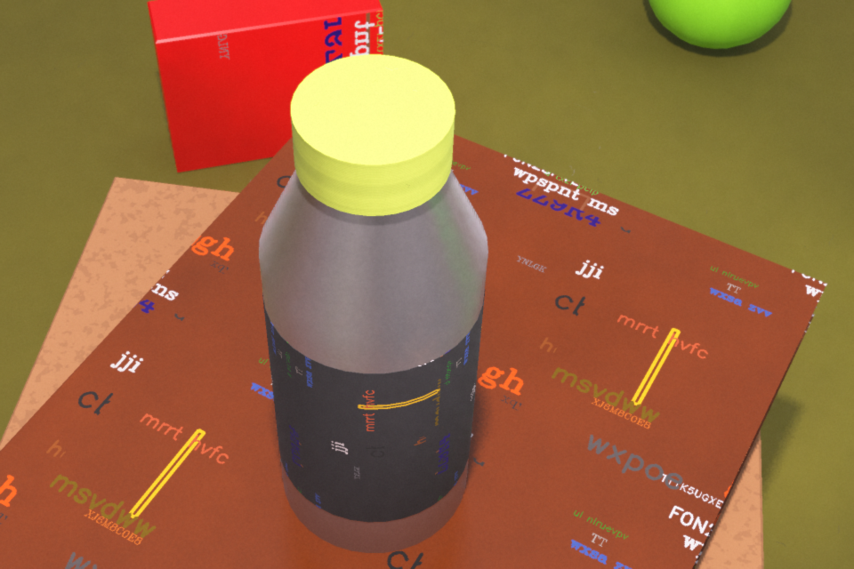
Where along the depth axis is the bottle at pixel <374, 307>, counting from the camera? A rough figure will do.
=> ~248 millimetres
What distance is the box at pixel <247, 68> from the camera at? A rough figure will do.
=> ~518 millimetres
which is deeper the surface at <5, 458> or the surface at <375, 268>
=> the surface at <5, 458>
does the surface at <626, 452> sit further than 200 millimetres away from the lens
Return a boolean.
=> true
